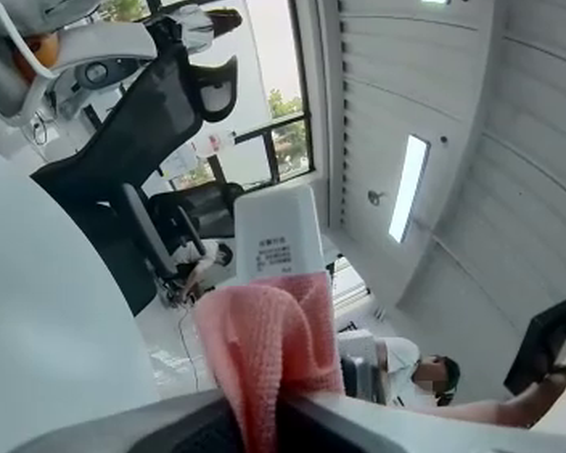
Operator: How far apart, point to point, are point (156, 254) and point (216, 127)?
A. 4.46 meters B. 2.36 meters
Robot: B. 2.36 meters
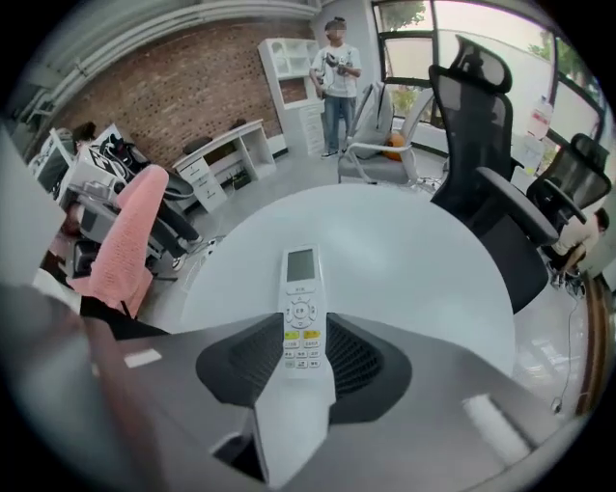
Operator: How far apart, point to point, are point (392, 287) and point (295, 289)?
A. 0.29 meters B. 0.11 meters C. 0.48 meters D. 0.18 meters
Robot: B. 0.11 meters
